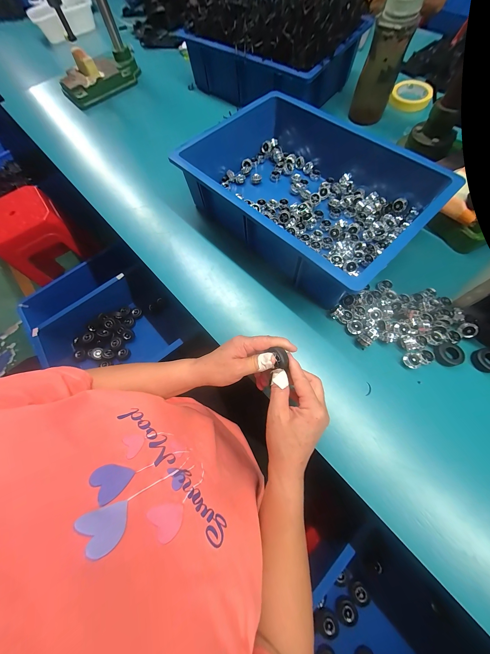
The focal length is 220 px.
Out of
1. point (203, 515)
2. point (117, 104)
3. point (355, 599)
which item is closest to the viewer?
point (203, 515)

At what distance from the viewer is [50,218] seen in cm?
104.8

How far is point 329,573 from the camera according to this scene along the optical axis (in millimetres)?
385

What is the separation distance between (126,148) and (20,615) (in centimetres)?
151.5

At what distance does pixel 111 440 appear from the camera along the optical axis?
0.644 feet

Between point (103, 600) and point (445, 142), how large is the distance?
2.839 ft

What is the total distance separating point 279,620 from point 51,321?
2.638 ft

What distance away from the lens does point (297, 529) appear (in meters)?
0.24

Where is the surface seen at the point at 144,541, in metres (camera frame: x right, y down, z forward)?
(-0.072, 0.153, 0.154)

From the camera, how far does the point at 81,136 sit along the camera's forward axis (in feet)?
3.52

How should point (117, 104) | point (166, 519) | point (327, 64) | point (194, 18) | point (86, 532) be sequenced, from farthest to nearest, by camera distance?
point (117, 104)
point (194, 18)
point (327, 64)
point (166, 519)
point (86, 532)

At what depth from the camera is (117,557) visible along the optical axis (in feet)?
0.46

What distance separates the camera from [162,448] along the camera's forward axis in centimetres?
22.1

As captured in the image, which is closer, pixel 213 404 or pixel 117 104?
pixel 213 404

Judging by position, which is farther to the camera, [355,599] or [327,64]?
[327,64]

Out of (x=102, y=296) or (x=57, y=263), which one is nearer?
(x=102, y=296)

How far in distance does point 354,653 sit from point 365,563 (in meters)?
0.15

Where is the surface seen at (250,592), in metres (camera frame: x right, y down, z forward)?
(0.005, 0.231, 0.188)

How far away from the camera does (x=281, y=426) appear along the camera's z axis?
0.821ft

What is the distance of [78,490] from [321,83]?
972 mm

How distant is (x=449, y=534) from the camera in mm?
287

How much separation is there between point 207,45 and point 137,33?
2.644 ft

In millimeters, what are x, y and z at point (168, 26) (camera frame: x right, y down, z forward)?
(-330, -1300, 938)
